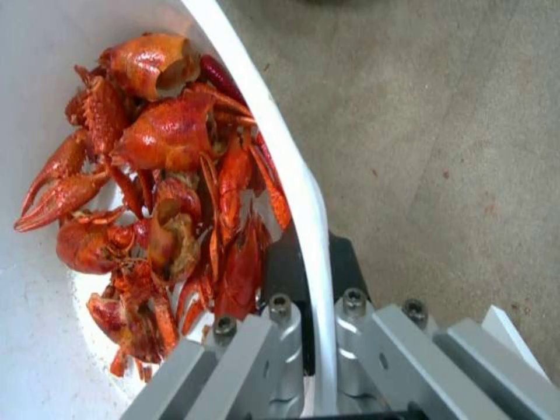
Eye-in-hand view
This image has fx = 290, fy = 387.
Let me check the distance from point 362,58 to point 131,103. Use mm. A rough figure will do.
652 mm

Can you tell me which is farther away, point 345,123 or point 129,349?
point 345,123

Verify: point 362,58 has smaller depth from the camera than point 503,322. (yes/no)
no

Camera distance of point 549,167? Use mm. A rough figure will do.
611 mm

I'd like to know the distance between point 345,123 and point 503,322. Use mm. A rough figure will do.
474 mm

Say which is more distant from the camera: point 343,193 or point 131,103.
point 343,193

